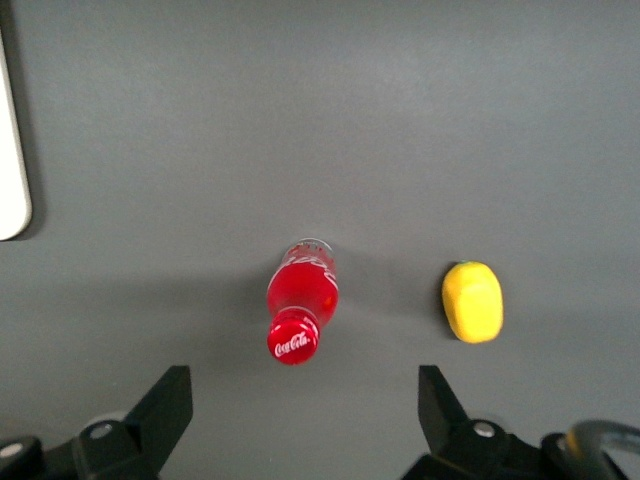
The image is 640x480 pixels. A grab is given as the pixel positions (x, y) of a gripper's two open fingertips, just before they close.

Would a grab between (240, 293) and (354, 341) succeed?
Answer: Yes

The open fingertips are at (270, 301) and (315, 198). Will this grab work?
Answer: No

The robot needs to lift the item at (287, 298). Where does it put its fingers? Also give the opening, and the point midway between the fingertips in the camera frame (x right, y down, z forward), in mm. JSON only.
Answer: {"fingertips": [[256, 305], [339, 318]], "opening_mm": 51, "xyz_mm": [-16, 44, 236]}

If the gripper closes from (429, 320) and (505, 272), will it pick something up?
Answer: Yes

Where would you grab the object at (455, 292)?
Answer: [[429, 306], [506, 295]]

